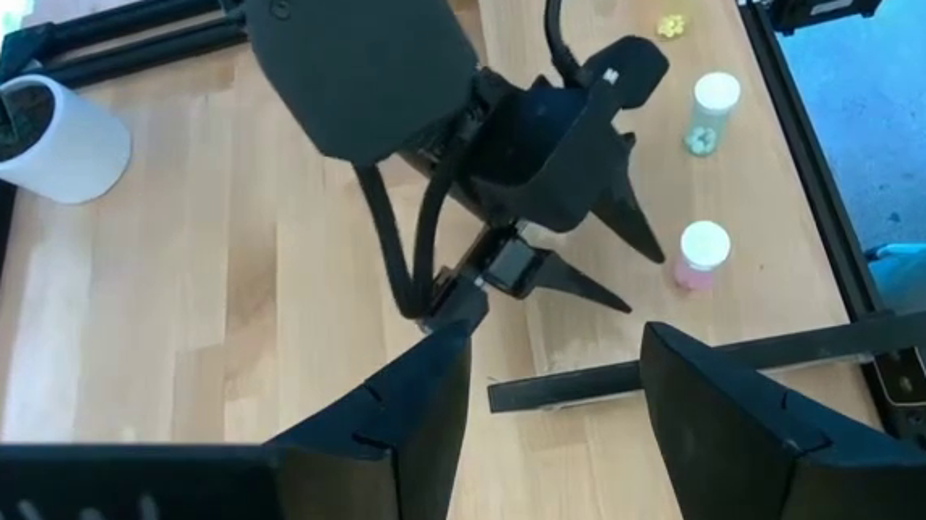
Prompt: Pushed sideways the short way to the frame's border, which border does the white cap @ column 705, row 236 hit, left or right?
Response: Right.

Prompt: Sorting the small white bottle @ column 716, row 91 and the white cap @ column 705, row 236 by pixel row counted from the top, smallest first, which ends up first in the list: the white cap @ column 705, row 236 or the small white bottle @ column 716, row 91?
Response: The small white bottle.

